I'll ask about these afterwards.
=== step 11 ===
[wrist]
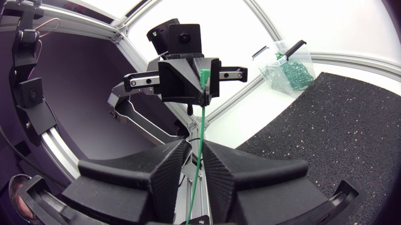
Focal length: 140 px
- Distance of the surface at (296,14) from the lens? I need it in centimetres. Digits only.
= 42.8
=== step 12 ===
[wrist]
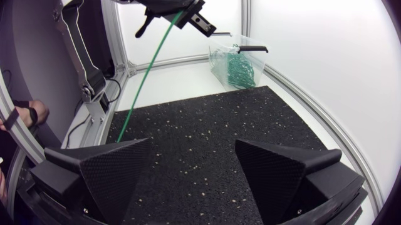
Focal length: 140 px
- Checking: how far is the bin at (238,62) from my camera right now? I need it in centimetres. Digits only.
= 46.5
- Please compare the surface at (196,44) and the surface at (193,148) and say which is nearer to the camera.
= surface at (193,148)
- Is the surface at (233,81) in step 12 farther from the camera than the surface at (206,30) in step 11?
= nope
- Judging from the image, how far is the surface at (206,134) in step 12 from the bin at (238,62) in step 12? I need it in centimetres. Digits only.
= 27.8
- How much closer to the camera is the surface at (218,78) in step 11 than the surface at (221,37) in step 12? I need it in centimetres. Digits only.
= 44.8
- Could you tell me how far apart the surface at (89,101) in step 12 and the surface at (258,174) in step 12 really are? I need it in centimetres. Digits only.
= 45.0
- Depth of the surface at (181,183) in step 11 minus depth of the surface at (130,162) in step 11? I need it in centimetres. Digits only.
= 46.2
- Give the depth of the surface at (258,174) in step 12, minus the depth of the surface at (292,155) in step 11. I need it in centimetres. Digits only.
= -21.3
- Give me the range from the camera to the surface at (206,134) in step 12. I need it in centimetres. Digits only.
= 35.0
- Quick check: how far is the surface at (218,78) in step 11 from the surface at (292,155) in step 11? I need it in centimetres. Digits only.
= 28.5
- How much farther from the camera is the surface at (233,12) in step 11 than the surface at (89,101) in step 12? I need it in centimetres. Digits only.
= 33.3
